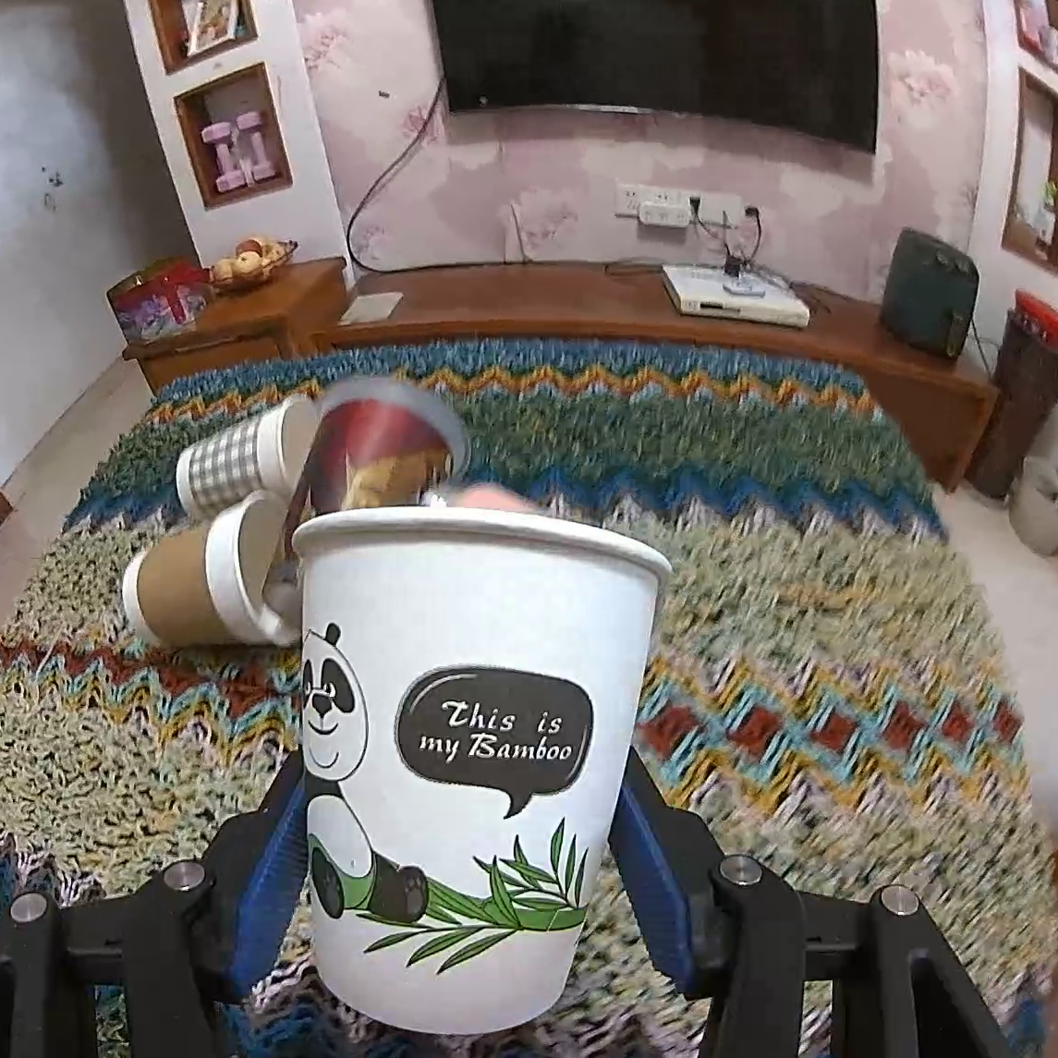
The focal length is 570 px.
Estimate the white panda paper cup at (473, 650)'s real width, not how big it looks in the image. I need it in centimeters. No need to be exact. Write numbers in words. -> five centimetres
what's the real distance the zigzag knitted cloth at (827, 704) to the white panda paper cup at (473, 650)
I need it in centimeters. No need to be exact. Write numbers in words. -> twenty-two centimetres
